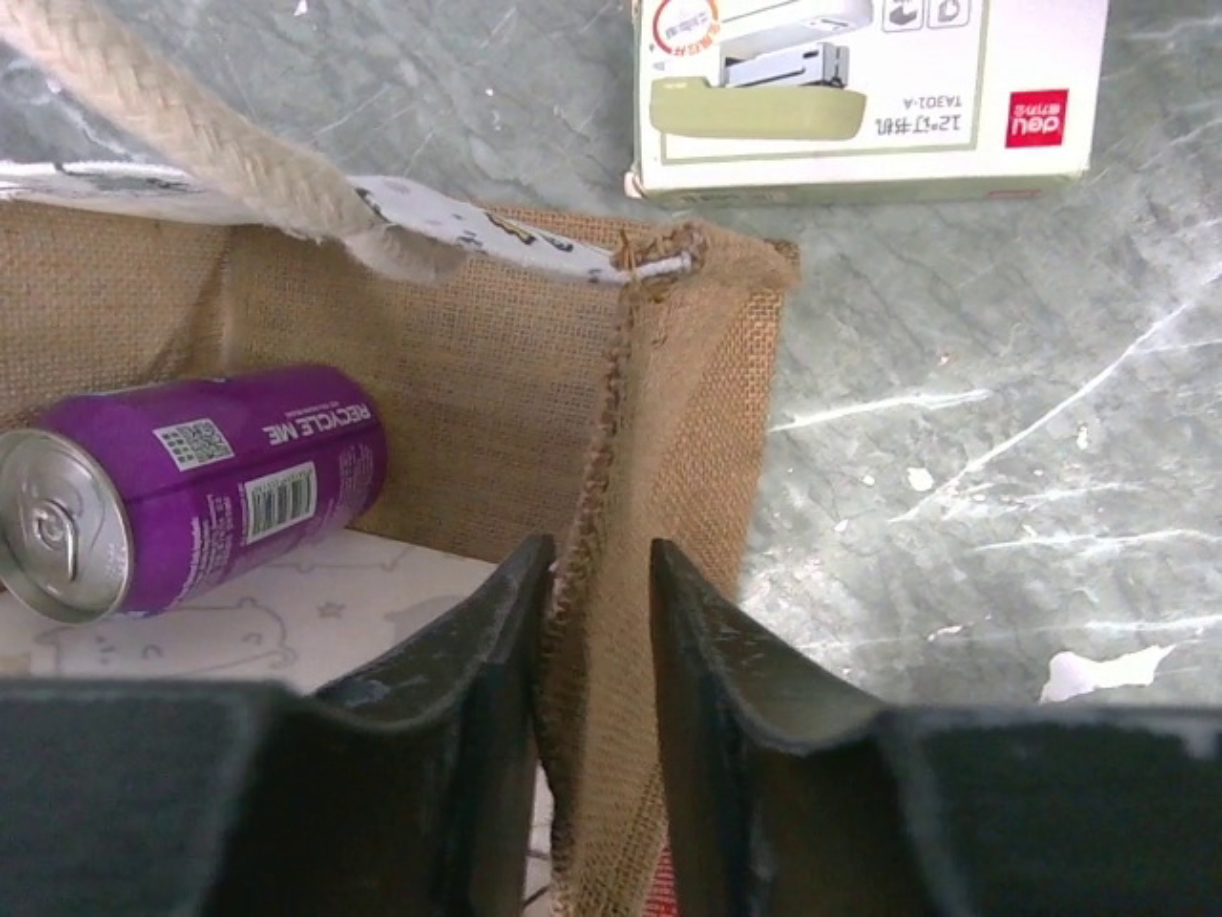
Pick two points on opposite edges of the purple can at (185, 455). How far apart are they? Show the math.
Real size ~ 6.1 cm
Endpoints: (175, 382), (204, 588)
Apparent size = sqrt((204 - 175)**2 + (588 - 382)**2) = 208 px
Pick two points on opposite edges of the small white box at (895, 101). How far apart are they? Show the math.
Real size ~ 11.0 cm
Endpoints: (636, 101), (1095, 101)
Apparent size = 1095 - 636 = 459 px
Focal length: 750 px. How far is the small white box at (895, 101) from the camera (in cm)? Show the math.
Distance from the camera = focal length * real size / apparent size = 750 * 11.0 / 459 = 18.0 cm
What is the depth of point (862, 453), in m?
0.240
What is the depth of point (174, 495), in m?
0.194
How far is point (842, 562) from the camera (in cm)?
24.9
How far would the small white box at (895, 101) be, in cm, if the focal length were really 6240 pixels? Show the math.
Distance from the camera = focal length * real size / apparent size = 6240 * 11.0 / 459 = 149.5 cm
